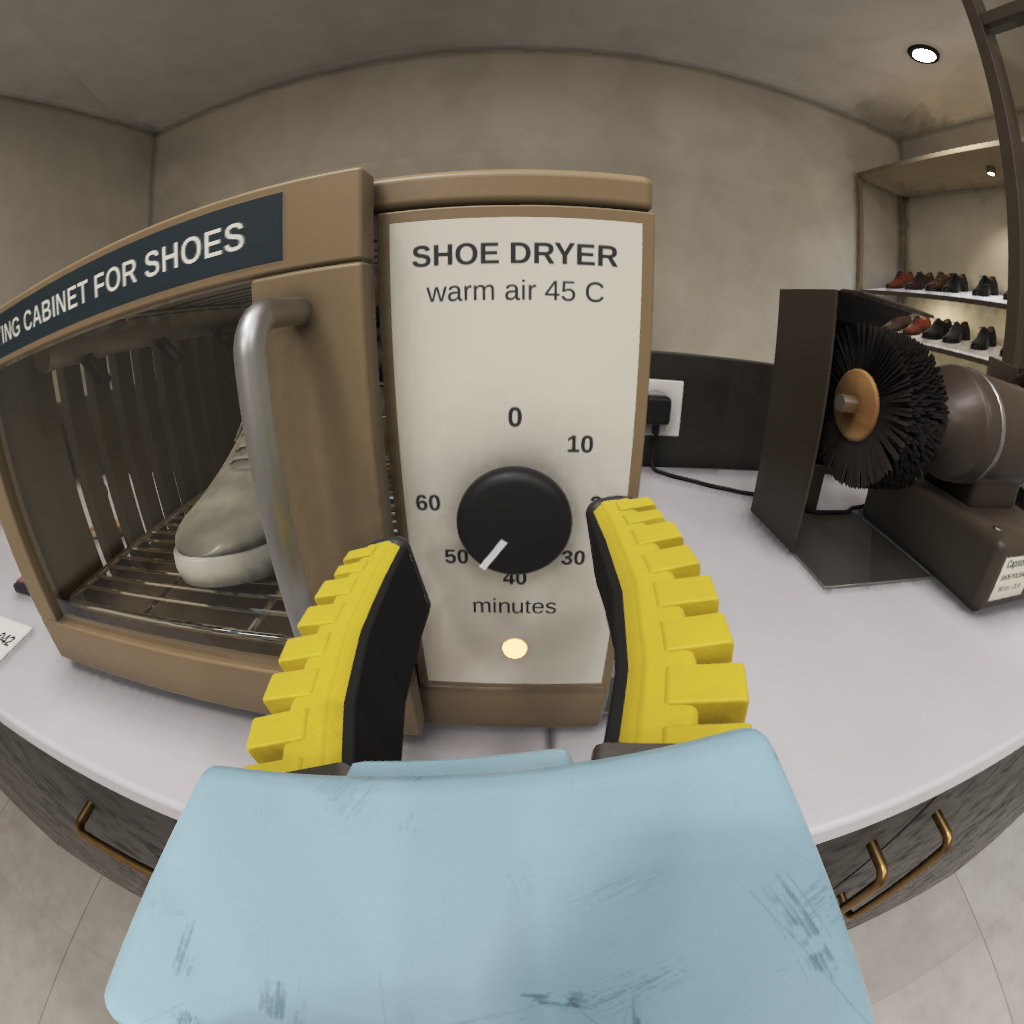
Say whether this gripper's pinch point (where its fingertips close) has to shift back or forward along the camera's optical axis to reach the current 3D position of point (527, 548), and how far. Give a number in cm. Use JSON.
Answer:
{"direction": "forward", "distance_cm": 2.5}

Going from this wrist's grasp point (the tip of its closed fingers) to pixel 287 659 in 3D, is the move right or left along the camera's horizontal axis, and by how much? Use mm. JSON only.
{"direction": "left", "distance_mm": 47}

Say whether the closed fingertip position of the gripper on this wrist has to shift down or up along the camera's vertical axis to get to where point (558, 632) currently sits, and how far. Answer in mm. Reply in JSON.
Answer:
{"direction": "down", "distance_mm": 40}

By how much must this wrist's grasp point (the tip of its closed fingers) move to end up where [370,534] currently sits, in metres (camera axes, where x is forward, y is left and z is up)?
(0.033, 0.052, 0.008)

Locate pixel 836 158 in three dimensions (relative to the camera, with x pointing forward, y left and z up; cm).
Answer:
(175.4, -205.6, 224.0)

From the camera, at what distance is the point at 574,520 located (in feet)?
0.606

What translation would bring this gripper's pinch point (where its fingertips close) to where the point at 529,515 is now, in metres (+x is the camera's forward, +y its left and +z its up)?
(0.020, -0.009, 0.015)

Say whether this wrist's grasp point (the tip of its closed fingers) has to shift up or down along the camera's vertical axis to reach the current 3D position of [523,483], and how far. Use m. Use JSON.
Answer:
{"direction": "up", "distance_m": 0.026}

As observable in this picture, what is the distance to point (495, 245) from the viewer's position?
141mm

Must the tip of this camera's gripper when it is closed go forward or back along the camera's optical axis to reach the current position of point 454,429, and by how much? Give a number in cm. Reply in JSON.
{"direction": "forward", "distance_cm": 3.1}

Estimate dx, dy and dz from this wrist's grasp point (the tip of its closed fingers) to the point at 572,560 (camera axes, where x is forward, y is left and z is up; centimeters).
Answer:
(5.3, -2.8, -0.4)

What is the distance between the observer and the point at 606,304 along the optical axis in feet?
0.489

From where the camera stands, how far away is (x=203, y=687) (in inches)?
8.69

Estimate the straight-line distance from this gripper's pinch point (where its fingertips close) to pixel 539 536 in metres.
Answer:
0.027

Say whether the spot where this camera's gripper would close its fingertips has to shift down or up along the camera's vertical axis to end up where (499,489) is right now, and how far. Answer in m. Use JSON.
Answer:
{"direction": "up", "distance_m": 0.024}

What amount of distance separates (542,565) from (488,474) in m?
0.039

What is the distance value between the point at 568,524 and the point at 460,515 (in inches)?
1.51

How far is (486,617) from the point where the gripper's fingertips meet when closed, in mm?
75

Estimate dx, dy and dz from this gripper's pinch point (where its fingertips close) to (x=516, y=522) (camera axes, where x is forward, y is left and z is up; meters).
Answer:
(0.021, -0.004, 0.013)

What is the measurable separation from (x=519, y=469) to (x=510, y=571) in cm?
3.9
